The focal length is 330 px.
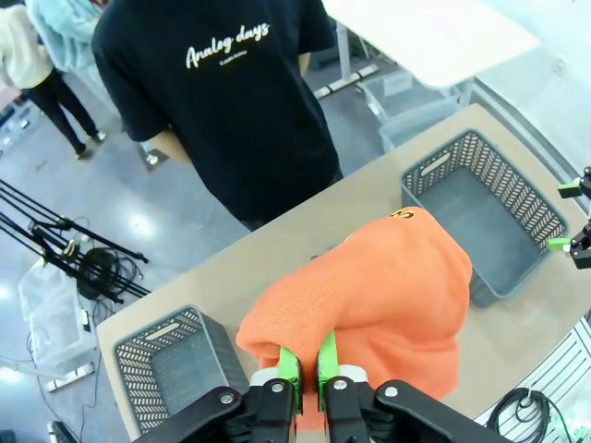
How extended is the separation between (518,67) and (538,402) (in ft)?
5.65

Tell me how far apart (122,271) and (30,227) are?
85.9 cm

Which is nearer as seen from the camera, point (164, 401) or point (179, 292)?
point (164, 401)

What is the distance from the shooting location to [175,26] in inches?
16.94

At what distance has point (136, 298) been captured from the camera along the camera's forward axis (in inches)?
68.38

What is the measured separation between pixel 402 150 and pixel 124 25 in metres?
0.65

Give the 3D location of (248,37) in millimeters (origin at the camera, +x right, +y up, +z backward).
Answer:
(-74, 301, -489)

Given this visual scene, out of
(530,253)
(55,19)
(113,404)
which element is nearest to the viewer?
(530,253)

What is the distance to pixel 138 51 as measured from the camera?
43.9 cm

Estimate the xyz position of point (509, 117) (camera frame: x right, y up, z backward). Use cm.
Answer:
(131.5, 63.2, -168.3)

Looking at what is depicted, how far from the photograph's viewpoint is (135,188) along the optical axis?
6.984ft

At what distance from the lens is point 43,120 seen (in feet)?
10.18

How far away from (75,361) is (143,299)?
1502 millimetres

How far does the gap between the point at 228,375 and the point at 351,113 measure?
179.3cm

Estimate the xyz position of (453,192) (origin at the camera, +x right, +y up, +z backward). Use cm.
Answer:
(35.0, 6.3, -67.7)

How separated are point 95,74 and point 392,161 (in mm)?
1660

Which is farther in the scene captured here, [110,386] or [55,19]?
[110,386]

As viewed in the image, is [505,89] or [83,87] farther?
[83,87]

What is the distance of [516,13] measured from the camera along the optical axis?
1.22 meters

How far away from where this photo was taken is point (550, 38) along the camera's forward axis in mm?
1112

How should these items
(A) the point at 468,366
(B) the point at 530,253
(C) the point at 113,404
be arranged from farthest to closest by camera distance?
(C) the point at 113,404 → (B) the point at 530,253 → (A) the point at 468,366

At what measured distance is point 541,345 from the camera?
498mm

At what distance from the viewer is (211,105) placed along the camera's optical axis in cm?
55.4
